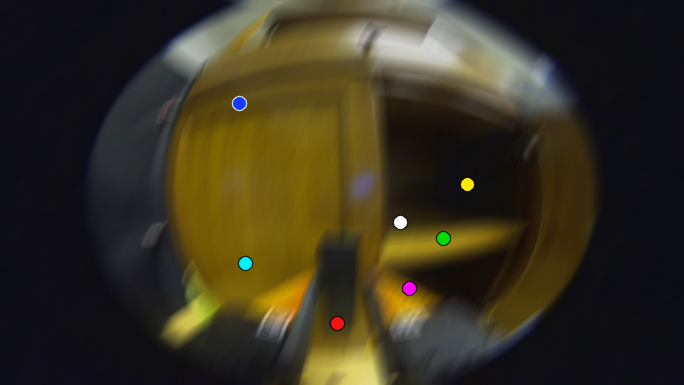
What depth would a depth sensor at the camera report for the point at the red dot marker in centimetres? 12.2 cm.
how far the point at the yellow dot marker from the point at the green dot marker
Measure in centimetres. 24.1 cm.
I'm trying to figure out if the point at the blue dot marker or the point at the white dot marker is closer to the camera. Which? The point at the blue dot marker.
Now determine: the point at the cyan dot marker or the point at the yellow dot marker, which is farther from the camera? The point at the yellow dot marker.
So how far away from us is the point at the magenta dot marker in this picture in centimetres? 43.4 cm.
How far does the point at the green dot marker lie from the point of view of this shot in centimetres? 20.3 cm.
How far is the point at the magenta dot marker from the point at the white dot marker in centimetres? 31.9 cm.
